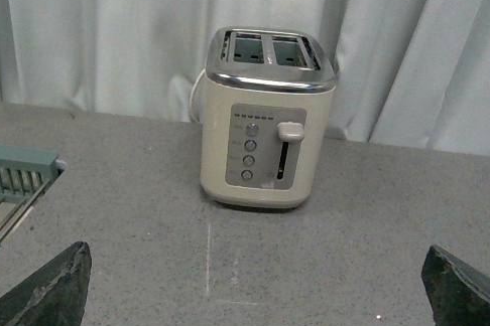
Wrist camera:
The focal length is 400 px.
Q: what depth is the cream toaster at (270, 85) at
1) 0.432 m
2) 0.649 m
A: 1) 0.432 m
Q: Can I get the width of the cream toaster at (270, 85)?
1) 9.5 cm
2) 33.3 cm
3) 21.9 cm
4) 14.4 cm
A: 4) 14.4 cm
